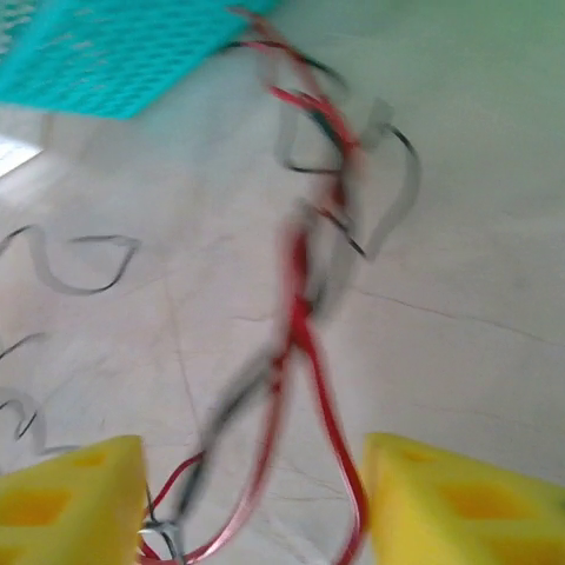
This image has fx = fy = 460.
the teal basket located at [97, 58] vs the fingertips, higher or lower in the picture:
higher
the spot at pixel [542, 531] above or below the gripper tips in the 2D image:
below
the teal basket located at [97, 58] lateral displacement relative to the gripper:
left: 8.4 centimeters
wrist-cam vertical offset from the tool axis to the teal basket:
up: 7.2 centimeters
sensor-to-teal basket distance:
25.4 centimeters
